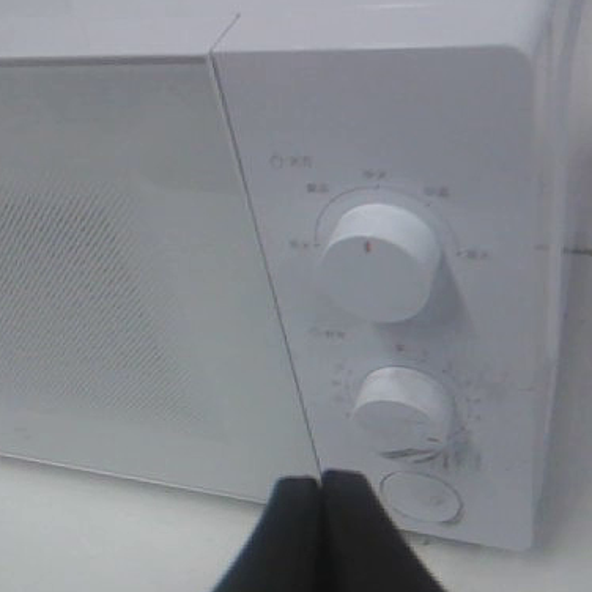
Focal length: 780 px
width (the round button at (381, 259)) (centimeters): 3.5
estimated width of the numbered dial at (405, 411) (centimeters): 3.6
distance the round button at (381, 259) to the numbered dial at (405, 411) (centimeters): 6.9
